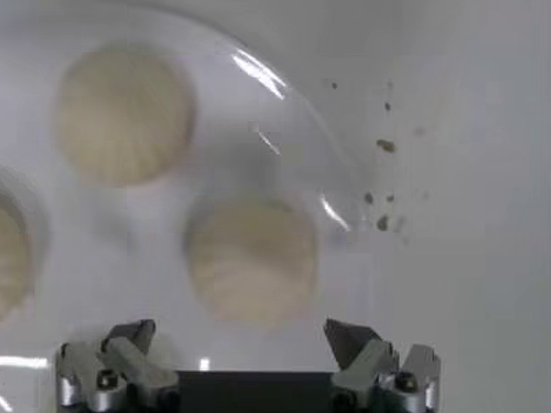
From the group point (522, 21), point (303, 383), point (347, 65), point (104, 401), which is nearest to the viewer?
point (104, 401)

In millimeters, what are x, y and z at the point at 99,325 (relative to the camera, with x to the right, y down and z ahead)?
(-107, 73, 262)

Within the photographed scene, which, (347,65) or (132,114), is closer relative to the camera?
(132,114)

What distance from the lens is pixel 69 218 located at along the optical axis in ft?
0.86

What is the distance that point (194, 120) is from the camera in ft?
0.95

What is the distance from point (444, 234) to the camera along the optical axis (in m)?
0.35

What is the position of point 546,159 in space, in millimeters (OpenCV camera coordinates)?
(210, -37, 382)

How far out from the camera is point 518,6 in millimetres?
388

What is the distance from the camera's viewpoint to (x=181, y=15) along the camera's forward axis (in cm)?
29.8

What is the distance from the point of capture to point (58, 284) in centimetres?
25.6

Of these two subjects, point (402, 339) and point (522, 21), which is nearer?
point (402, 339)

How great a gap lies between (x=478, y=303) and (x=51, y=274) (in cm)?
30.0

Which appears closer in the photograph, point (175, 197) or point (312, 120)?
point (175, 197)

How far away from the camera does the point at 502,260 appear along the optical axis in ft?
1.18

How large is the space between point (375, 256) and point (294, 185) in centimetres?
7.8

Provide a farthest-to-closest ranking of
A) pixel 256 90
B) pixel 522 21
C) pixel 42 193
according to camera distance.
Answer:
pixel 522 21 → pixel 256 90 → pixel 42 193

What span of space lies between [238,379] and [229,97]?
0.630ft

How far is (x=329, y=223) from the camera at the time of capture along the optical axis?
12.16 inches

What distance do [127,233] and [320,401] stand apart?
0.556ft

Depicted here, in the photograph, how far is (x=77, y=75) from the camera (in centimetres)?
26.4

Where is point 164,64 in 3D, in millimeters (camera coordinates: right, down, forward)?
(-71, -90, 282)

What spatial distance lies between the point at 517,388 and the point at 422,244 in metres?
0.13

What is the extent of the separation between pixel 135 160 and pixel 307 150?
0.11 metres
